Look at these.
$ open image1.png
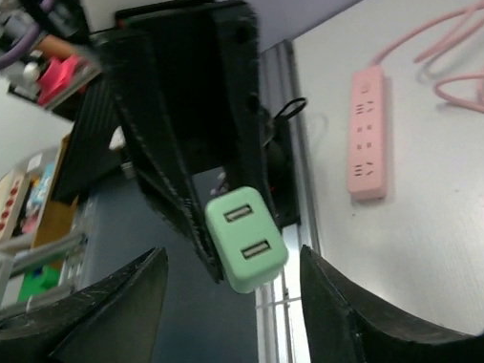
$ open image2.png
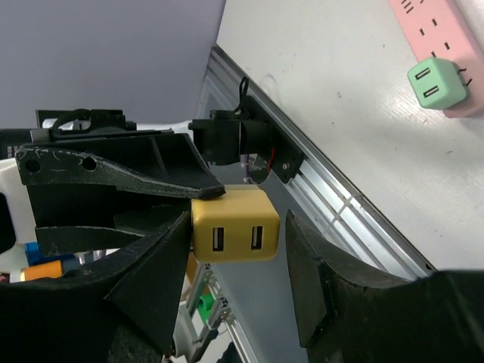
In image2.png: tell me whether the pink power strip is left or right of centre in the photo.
right
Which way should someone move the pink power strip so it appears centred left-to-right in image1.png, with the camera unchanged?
left
